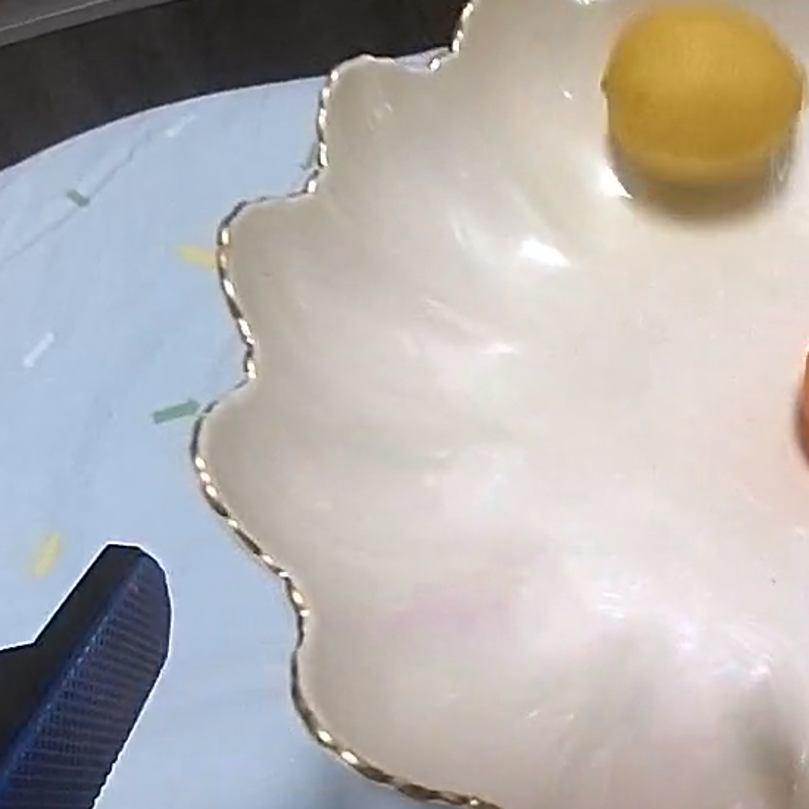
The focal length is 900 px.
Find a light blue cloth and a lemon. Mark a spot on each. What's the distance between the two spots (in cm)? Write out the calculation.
Light blue cloth: pixel (3, 389), depth ≈ 27.3 cm
Lemon: pixel (697, 77), depth ≈ 25.3 cm
Offset in the image plane ≈ 24.4 cm
Depth offset = 27.3 - 25.3 = 2.0 cm
Total distance = √(offset in the image plane² + depth offset²) = √(24.4² + 2.0²) = 24.5 cm
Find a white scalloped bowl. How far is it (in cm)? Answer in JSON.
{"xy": [509, 449], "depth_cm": 24.7}
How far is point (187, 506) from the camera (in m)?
0.245
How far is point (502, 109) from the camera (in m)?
0.277
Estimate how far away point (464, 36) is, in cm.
27.1
